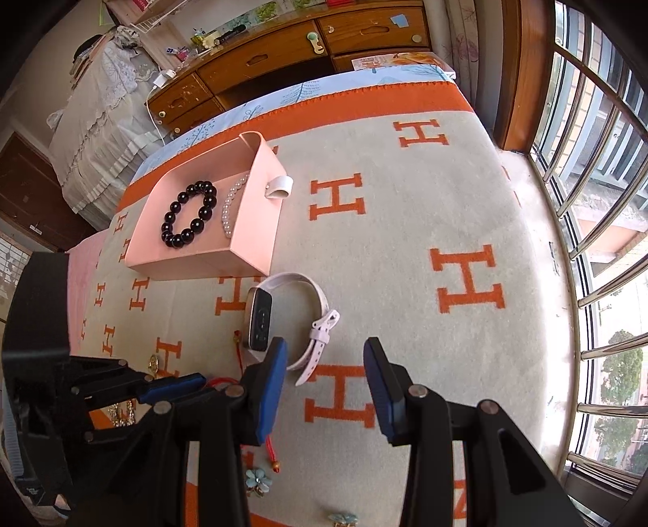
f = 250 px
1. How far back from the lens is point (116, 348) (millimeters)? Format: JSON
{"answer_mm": 237}
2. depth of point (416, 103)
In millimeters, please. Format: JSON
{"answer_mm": 210}
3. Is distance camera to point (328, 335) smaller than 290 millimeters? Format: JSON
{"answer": true}
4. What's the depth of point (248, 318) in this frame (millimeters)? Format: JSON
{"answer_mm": 157}
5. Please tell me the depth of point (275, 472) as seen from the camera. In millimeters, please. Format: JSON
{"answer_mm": 134}
